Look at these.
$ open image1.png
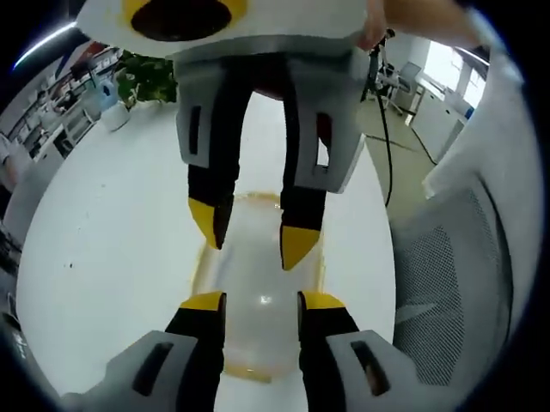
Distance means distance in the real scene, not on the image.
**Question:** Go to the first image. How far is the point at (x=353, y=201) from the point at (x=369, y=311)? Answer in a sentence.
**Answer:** The distance is about 6.8 inches.

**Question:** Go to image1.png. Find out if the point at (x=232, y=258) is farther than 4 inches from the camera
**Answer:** yes

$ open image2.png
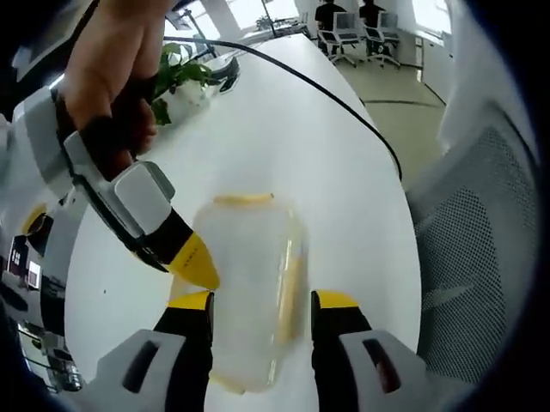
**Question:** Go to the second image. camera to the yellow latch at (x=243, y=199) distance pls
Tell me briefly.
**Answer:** 10.8 inches from the camera.

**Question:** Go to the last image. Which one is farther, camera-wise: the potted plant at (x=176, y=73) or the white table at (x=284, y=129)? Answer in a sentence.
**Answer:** The potted plant is the farther one.

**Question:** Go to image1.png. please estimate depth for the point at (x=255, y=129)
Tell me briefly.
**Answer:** Somewhere near 15.0 inches.

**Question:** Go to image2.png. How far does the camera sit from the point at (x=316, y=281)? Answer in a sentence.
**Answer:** I'd estimate 7.4 inches.

